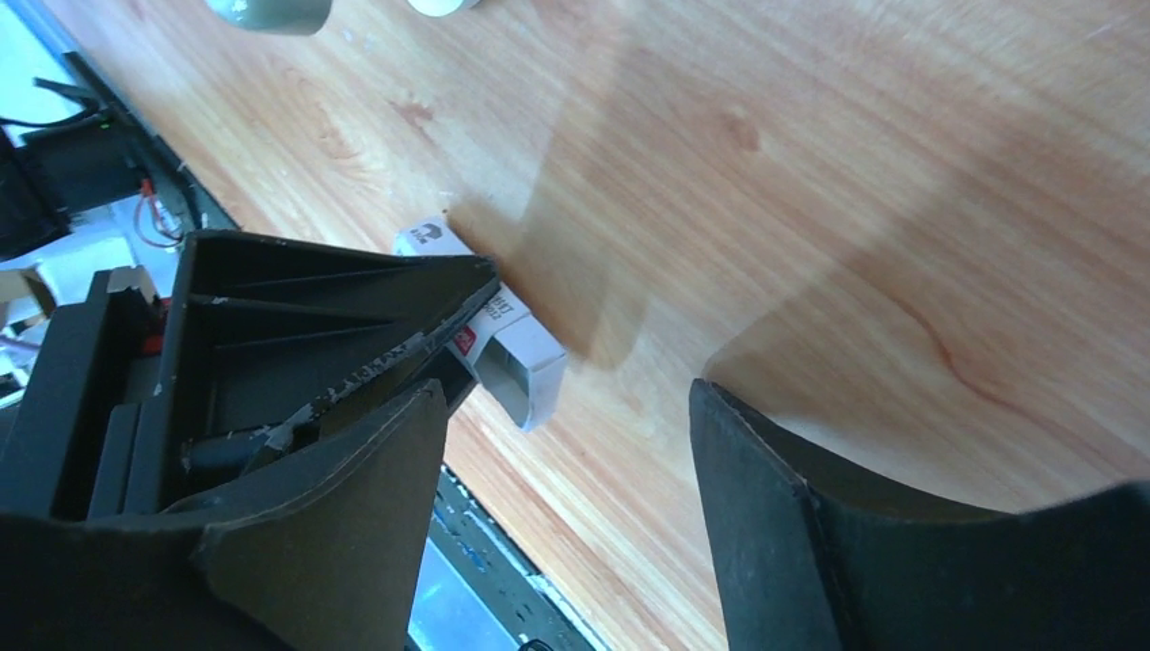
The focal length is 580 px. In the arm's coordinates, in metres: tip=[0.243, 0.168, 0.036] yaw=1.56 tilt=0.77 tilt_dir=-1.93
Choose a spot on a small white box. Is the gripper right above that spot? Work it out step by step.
Small white box: pixel (505, 346)
Going straight down, the gripper lands at: (616, 341)
Offset right in the image ≈ -0.025 m
Offset up in the image ≈ -0.002 m
Image right, in the arm's axes = (cos(yaw), sin(yaw)) = (cos(1.56), sin(1.56)) = (0.011, 1.000)
Image up, in the arm's axes = (-sin(yaw), cos(yaw)) = (-1.000, 0.011)
Move = offset right × image right + offset up × image up = -0.025 × (0.011, 1.000) + (-0.002) × (-1.000, 0.011) = (0.002, -0.025) m
Target = tip + move = (0.243, 0.168) + (0.002, -0.025) = (0.245, 0.143) m
Distance to move = √(0.002² + (-0.025)²) = 0.025 m
Lined up (within 0.02 m)? 0.025 ≥ 0.02, so no
